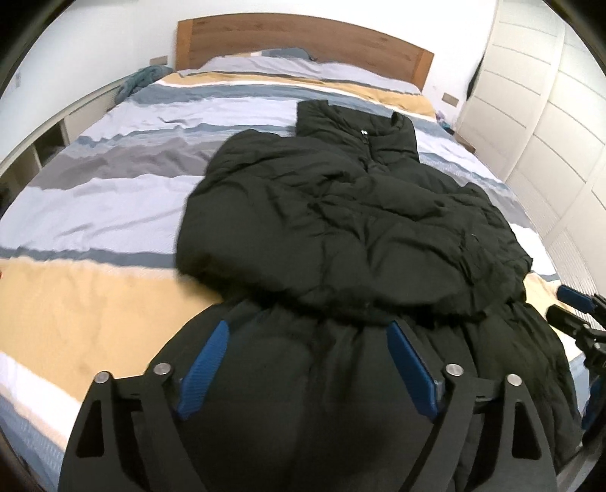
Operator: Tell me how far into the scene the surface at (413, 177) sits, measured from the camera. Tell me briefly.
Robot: Looking through the camera, the surface at (413, 177) is about 38.0 centimeters away.
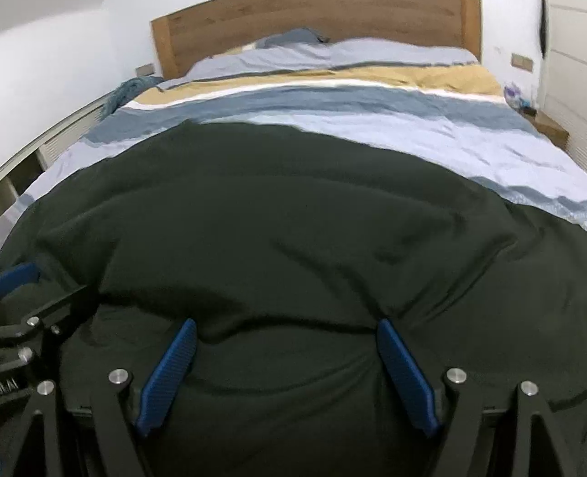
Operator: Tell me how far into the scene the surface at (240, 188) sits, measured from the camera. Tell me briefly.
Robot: Looking through the camera, the surface at (240, 188) is about 12.1 centimeters away.
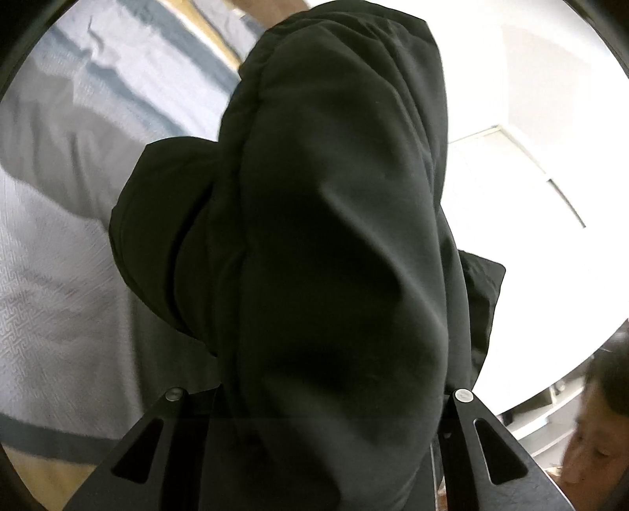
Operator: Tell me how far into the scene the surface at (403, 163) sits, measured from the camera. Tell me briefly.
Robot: Looking through the camera, the surface at (403, 163) is about 6.6 centimeters away.
